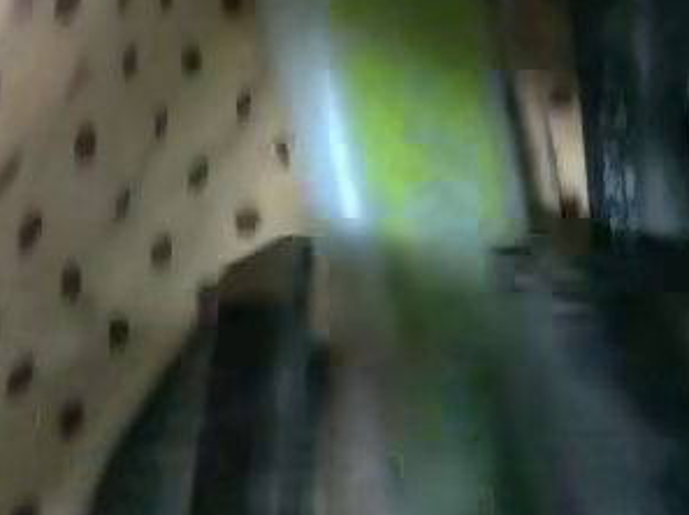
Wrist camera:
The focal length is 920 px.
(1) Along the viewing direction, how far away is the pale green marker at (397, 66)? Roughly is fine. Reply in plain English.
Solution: The camera is separated from the pale green marker at (397, 66) by 10 cm.
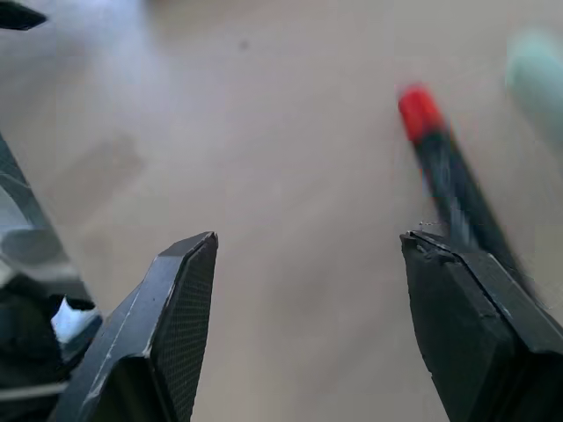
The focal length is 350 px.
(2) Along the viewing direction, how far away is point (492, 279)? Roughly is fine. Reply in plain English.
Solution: The camera is separated from point (492, 279) by 7 cm.
